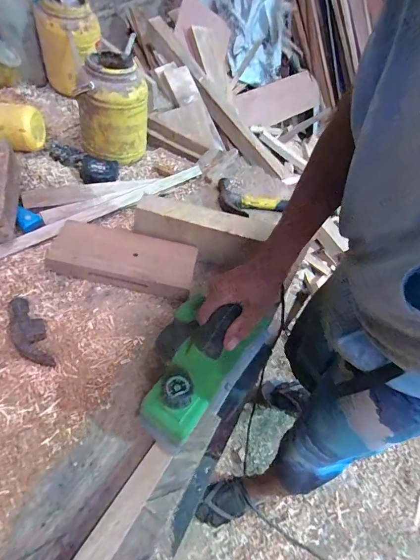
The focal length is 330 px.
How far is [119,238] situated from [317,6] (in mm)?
2425

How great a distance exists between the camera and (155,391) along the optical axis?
0.45 m

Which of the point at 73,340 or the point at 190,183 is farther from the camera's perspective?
the point at 190,183

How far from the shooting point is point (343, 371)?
0.65 metres

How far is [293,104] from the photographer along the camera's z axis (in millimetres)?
1663

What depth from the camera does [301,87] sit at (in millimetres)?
1679

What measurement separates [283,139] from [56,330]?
4.579 feet

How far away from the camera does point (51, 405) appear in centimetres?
47.8

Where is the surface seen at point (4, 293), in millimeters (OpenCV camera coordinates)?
(-347, 23, 561)

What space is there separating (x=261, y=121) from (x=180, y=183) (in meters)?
0.93

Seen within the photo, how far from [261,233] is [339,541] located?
102.3 centimetres

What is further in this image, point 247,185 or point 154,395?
point 247,185

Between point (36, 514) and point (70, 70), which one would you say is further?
point (70, 70)

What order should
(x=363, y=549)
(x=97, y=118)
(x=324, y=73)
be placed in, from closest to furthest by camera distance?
(x=97, y=118)
(x=363, y=549)
(x=324, y=73)

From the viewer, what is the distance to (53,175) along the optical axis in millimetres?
750

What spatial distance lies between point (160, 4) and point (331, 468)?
209.0cm

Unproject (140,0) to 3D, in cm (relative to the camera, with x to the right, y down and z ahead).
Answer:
(-32.6, -130.8, 155.6)

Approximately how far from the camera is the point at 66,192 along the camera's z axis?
28.26 inches

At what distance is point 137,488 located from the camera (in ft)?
1.42

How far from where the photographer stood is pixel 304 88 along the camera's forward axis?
168.4cm

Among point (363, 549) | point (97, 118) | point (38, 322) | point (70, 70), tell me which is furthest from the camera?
point (363, 549)

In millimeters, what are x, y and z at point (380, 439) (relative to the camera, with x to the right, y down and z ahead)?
(301, 281, 587)

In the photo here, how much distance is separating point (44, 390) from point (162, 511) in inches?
9.24
